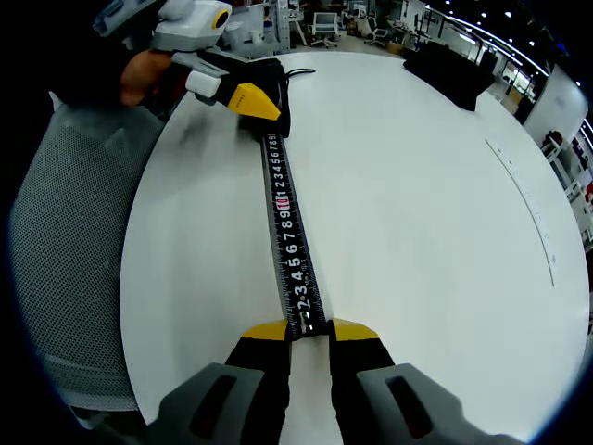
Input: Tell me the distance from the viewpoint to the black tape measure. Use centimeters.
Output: 13.0 centimeters
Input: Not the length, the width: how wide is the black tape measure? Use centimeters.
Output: 2.5 centimeters
